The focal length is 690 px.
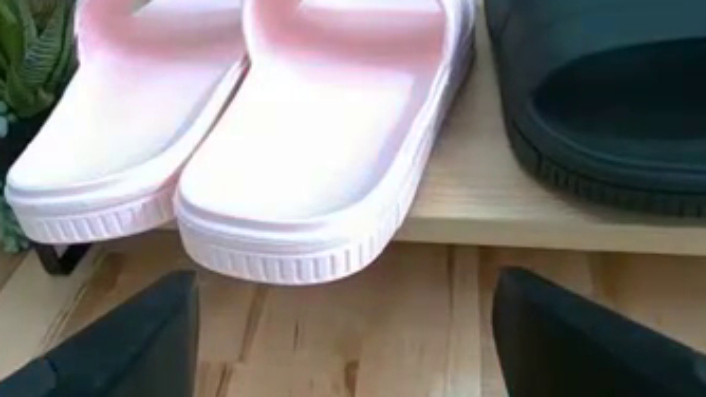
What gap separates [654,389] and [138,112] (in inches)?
10.01

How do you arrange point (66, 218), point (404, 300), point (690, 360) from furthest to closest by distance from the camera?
point (404, 300) > point (66, 218) > point (690, 360)

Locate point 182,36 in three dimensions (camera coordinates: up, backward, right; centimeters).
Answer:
(7.5, -31.3, -8.0)

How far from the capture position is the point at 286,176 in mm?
245

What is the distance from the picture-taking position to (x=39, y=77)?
0.32 m

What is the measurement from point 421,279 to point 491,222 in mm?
57

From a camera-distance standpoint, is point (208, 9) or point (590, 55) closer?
point (590, 55)

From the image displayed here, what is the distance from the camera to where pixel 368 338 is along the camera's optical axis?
276 millimetres

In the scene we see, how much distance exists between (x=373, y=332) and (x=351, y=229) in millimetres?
80

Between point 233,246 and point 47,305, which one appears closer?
point 233,246

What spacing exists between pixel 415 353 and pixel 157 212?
11.1cm

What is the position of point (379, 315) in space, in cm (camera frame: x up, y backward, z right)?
(-4.8, -28.6, 1.0)

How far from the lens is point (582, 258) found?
0.992ft

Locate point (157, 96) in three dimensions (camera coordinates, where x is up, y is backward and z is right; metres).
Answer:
(0.045, -0.294, -0.086)

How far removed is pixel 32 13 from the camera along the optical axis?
320 millimetres

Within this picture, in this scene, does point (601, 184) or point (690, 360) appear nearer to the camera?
point (690, 360)

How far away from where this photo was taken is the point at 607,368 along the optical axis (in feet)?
0.26

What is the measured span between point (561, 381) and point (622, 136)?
174 mm

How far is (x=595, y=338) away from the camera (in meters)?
0.08

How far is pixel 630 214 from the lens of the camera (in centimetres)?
24.4

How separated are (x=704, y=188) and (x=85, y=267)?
261mm

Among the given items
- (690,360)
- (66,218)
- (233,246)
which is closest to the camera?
(690,360)

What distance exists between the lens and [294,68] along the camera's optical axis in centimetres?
29.7
